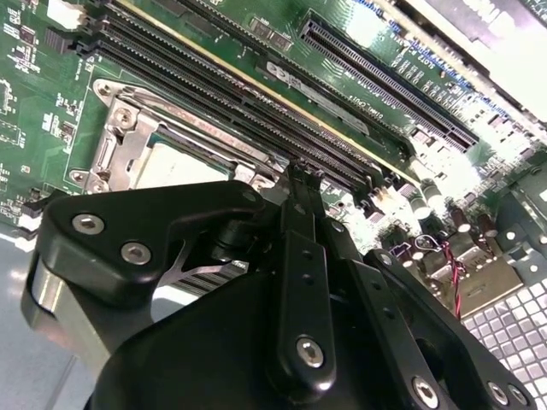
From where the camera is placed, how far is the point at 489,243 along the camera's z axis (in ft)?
0.606

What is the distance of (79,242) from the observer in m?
0.068

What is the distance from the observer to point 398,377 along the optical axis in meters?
0.066

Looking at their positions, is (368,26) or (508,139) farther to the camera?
(508,139)

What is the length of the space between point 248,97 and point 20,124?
11.1 centimetres

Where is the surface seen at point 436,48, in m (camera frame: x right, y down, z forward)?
(0.031, -0.029, 0.064)

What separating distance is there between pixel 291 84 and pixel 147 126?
6.9cm

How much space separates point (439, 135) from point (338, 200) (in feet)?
0.194

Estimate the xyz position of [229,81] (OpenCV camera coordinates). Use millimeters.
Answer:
(-18, -50, 139)

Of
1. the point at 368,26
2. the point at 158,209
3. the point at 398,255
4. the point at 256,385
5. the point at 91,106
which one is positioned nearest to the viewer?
the point at 256,385

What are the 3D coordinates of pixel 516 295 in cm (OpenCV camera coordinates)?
(12.1, 4.6, 16.5)

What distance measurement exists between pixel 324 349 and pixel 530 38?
72 millimetres

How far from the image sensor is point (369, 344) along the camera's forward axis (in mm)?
77

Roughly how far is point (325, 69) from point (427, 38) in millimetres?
78

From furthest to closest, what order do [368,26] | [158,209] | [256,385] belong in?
[368,26]
[158,209]
[256,385]

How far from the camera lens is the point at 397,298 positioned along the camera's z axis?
0.349ft

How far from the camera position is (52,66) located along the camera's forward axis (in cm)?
14.1

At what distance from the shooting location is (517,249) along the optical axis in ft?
0.542

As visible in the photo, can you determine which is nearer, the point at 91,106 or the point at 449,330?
the point at 449,330

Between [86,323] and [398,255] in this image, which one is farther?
[398,255]

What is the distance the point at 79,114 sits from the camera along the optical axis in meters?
0.155

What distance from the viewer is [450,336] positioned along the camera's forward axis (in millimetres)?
91
